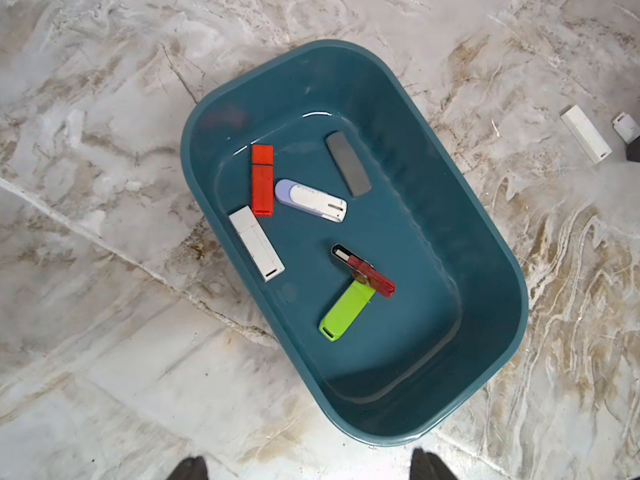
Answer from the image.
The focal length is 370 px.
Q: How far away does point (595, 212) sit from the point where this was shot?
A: 36.2 centimeters
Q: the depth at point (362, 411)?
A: 27.0 centimeters
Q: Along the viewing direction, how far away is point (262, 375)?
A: 27.2 centimeters
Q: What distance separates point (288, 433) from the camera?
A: 26.6 centimeters
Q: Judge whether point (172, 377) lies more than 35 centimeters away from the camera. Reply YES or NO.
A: NO
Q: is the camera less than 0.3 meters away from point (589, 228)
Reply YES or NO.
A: NO
